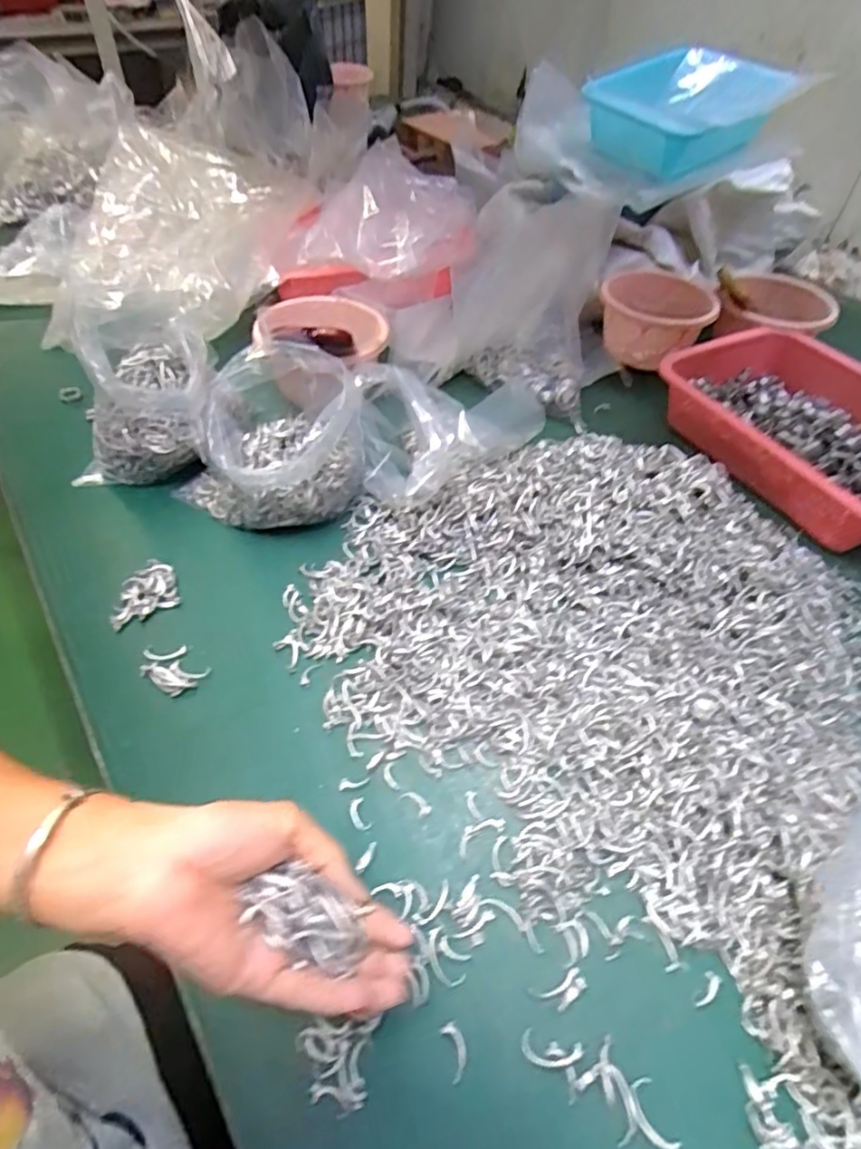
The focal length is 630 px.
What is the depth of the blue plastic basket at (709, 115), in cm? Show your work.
Edges: (598, 153), (807, 76)
Actual size ≈ 30.0 cm
Size in the image = √((807 - 598)² + (153 - 76)²) = 223 px
Distance from the camera = focal length × actual size / size in the image = 630 × 30.0 / 223 = 84.8 cm
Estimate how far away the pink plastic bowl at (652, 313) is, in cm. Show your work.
Edges: (602, 313), (719, 313)
Actual size ≈ 15.6 cm
Size in the image = 719 - 602 = 117 px
Distance from the camera = focal length × actual size / size in the image = 630 × 15.6 / 117 = 84.0 cm
